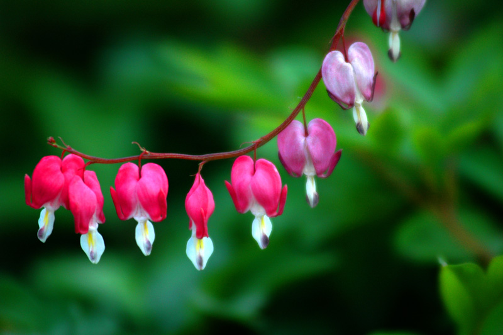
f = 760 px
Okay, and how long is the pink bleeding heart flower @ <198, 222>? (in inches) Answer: 1.0 inches
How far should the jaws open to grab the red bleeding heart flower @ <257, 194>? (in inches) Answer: 0.6 inches
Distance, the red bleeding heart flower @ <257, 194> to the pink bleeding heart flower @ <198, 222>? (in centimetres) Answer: 1.8 centimetres
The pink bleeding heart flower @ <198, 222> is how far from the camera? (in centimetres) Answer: 20.6 centimetres
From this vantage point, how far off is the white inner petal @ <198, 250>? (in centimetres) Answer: 20.7 centimetres
